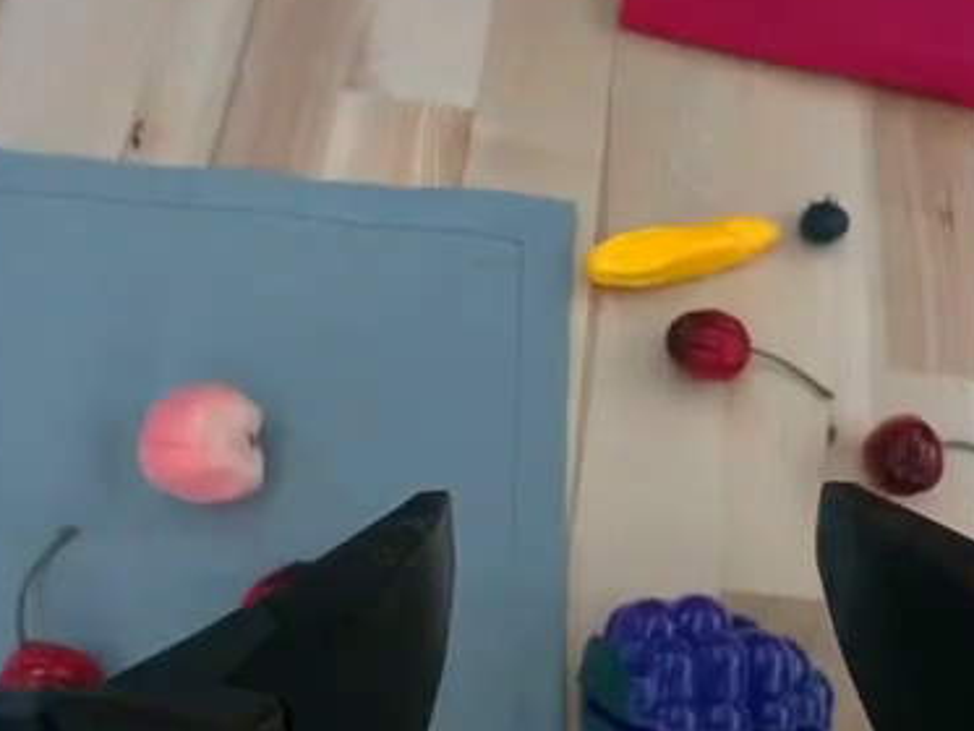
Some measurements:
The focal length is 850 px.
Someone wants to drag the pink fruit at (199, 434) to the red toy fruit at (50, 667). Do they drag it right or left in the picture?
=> left
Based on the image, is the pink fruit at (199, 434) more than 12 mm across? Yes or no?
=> yes
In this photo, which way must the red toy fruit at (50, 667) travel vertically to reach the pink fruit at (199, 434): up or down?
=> up
